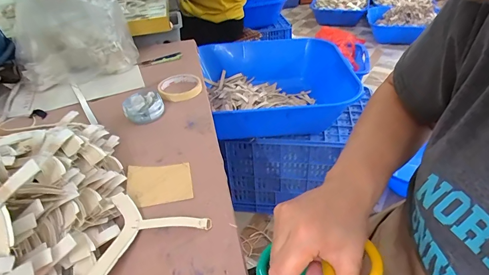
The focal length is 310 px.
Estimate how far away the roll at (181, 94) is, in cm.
65.0
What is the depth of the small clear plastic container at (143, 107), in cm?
58.0
